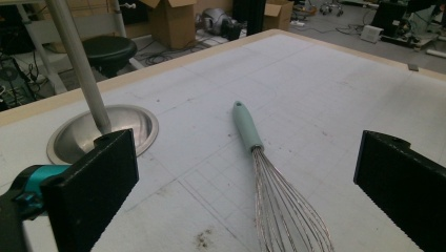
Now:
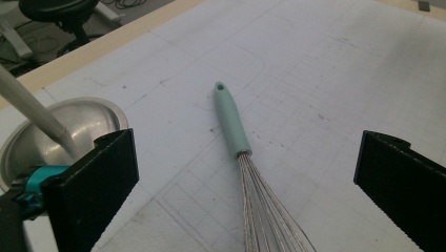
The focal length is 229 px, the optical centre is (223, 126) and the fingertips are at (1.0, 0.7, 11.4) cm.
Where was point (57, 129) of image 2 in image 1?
[104, 120]
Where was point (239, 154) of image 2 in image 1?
[253, 148]
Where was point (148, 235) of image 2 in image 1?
[169, 205]
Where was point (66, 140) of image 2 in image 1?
[107, 130]
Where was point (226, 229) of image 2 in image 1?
[239, 207]
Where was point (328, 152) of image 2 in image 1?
[331, 159]
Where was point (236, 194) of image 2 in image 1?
[248, 183]
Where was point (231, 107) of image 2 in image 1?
[248, 117]
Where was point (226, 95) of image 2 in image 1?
[244, 109]
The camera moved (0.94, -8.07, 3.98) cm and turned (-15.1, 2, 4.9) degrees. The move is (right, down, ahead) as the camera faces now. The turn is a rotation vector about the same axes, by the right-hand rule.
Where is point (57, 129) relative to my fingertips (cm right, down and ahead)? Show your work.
Same point in image 1: (104, 120)
Lens distortion: small
Without the rotation = (104, 120) rotated by (15.1, -2, -4.9) degrees = (86, 68)
Disparity in y = 68 - 129 = -61 px
Pixels from centre = 68 - 126 = -58 px
Depth = (focal length * move down - pixels from centre * move ahead) / disparity = (229 * (-8.07) - (-58) * 3.98) / (-61) = (-1848.03 - (-230.84)) / (-61) = -1617.19 / (-61) = 26.5 cm
Right of the camera ~ -19.4 cm
Down from the camera ~ 0.4 cm
From the fingertips = (right, down, depth) - fingertips = (-19.4, 0.4, 26.5) - (1.0, 0.7, 11.4) = (-20.4, -0.3, 15.1) cm
Between the fingers? no
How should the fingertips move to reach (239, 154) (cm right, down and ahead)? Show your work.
Same point in image 1: (253, 148)
Lens distortion: small
Without the rotation = (253, 148) rotated by (15.1, -2, -4.9) degrees = (244, 85)
Disparity in y = 85 - 154 = -69 px
Pixels from centre = 85 - 126 = -41 px
Depth = (focal length * move down - pixels from centre * move ahead) / disparity = (229 * (-8.07) - (-41) * 3.98) / (-69) = (-1848.03 - (-163.18)) / (-69) = -1684.85 / (-69) = 24.4 cm
Right of the camera = (x - centre x) * depth / focal length = (239 - 223) * 24.4 / 229 = 1.7 cm
Down from the camera = (y - centre y) * depth / focal length = (154 - 126) * 24.4 / 229 = 3.0 cm
From the fingertips = (right, down, depth) - fingertips = (1.7, 3.0, 24.4) - (1.0, 0.7, 11.4) = (0.7, 2.3, 13.0) cm
Between the fingers? no
